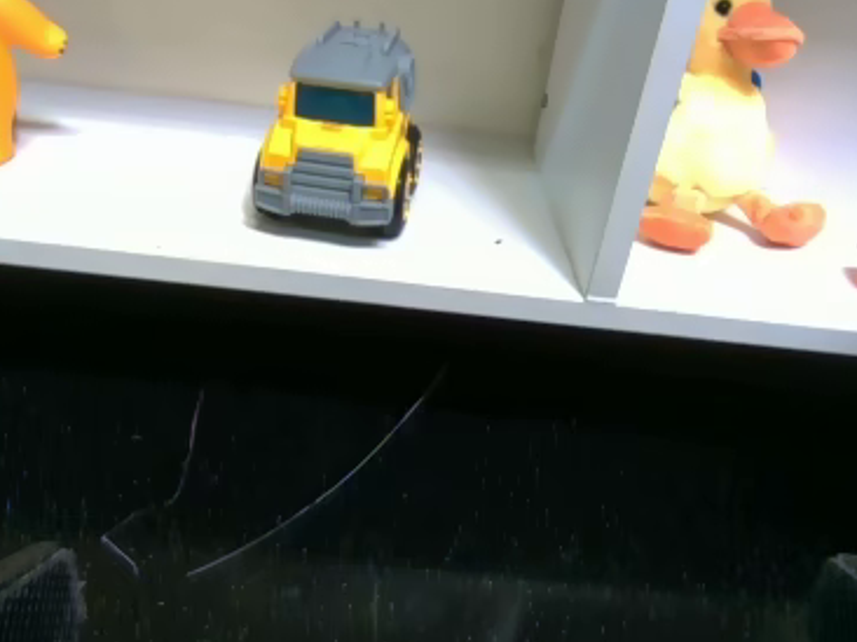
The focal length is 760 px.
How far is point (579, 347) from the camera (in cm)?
44.4
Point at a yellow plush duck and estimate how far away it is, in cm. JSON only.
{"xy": [720, 141], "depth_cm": 34.4}
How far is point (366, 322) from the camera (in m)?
0.444
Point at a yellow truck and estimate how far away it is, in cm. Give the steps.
Location: (338, 155)
Opposite edges: (277, 112), (420, 139)
Span in the image = sqrt((420 - 277)**2 + (139 - 112)**2) = 146 px
Physical span ~ 6.0 cm
Depth = focal length * physical span / span in the image = 760 * 6.0 / 146 = 31.2 cm
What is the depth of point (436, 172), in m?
0.396
